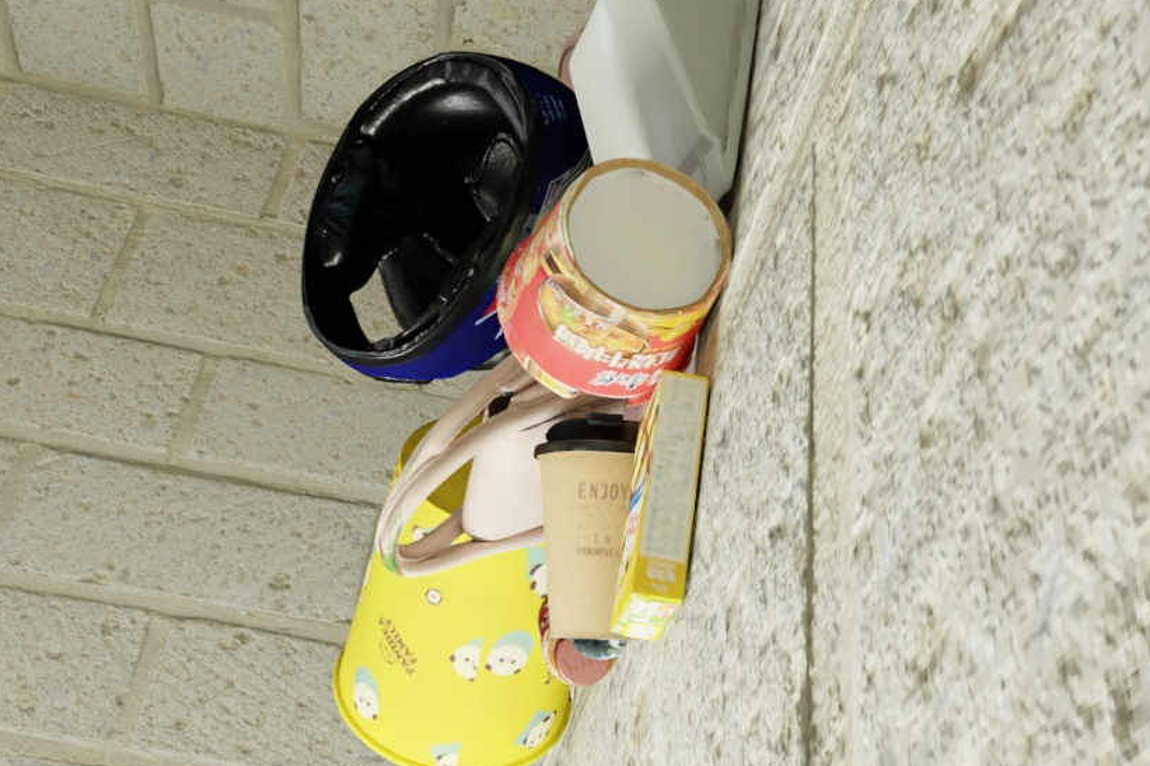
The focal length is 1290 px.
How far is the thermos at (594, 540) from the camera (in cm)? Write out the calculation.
Opposite edges: (589, 414), (568, 639)
True size across the view ~ 15.0 cm
Apparent size = sqrt((589 - 568)**2 + (639 - 414)**2) = 226 px
Depth = focal length * true size / apparent size = 1290 * 15.0 / 226 = 85.6 cm
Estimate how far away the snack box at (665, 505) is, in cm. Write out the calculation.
Opposite edges: (680, 372), (643, 639)
True size across the view ~ 16.0 cm
Apparent size = sqrt((680 - 643)**2 + (639 - 372)**2) = 270 px
Depth = focal length * true size / apparent size = 1290 * 16.0 / 270 = 76.4 cm
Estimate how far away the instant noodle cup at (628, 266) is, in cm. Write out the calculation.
Opposite edges: (697, 184), (539, 383)
True size across the view ~ 15.9 cm
Apparent size = sqrt((697 - 539)**2 + (383 - 184)**2) = 254 px
Depth = focal length * true size / apparent size = 1290 * 15.9 / 254 = 80.8 cm
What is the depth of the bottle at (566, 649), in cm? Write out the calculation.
Opposite edges: (539, 611), (610, 671)
True size across the view ~ 7.3 cm
Apparent size = sqrt((610 - 539)**2 + (671 - 611)**2) = 93 px
Depth = focal length * true size / apparent size = 1290 * 7.3 / 93 = 101.3 cm
